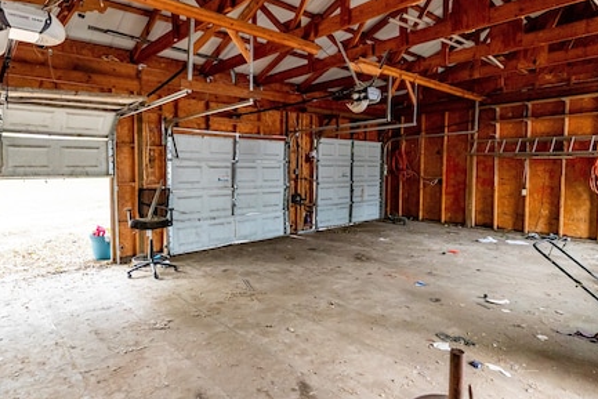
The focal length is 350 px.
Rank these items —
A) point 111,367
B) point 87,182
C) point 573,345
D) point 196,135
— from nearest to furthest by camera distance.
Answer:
point 111,367 → point 573,345 → point 196,135 → point 87,182

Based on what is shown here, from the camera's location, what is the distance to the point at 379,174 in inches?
401

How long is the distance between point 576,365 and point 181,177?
5.48 meters

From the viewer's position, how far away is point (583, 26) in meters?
4.16

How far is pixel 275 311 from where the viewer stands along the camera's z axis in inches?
145

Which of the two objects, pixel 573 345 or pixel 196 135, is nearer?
pixel 573 345

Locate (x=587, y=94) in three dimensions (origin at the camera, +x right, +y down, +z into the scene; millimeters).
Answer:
(5579, -2069, 7213)

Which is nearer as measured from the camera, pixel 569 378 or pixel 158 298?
pixel 569 378

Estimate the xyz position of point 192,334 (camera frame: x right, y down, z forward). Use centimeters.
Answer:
(-97, 121, 314)

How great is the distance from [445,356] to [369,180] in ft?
23.6

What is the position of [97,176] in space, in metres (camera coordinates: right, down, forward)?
(-2.94, -0.35, 4.87)

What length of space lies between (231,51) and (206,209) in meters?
2.81

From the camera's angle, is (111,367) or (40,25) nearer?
(40,25)

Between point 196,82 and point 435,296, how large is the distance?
4.14m

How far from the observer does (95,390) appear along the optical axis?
2.35 metres

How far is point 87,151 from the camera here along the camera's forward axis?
477cm

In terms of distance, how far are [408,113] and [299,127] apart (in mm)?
3688

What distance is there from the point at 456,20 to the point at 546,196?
551 centimetres

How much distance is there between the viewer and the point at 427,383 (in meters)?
2.56

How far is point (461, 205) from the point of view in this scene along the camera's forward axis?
9.08 metres

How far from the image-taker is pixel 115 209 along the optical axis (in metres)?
5.31

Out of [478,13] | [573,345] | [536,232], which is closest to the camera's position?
[573,345]

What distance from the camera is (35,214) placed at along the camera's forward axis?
31.8ft
